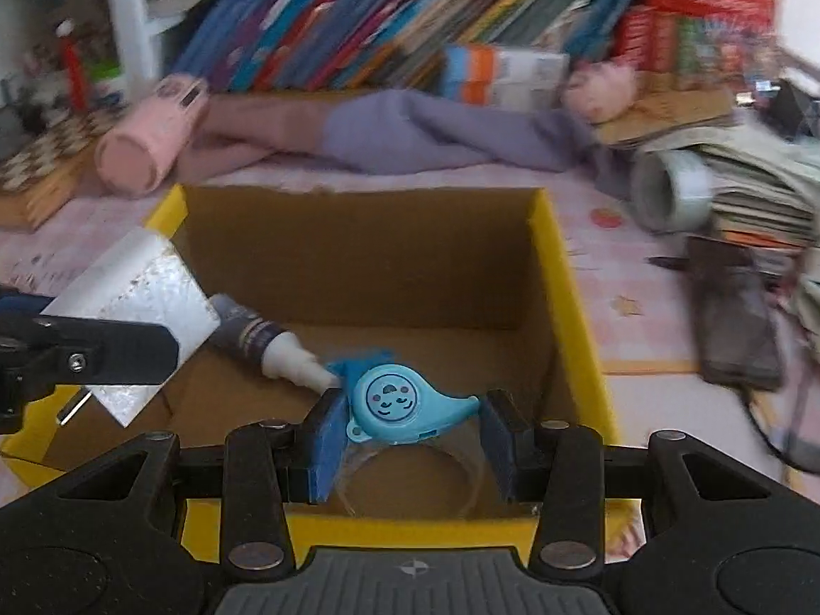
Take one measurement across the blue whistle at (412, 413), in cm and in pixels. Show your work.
True span ≈ 2.0 cm
Opposite edges: (412, 442), (413, 371)
Span in the image = sqrt((413 - 412)^2 + (442 - 371)^2) = 71 px
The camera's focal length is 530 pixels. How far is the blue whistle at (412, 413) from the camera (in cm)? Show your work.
Depth = focal length * true span / span in the image = 530 * 2.0 / 71 = 14.9 cm
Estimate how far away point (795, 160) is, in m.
0.456
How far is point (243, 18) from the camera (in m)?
0.647
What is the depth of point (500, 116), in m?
0.617
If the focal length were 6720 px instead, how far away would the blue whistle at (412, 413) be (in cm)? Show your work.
Depth = focal length * true span / span in the image = 6720 * 2.0 / 71 = 189.3 cm
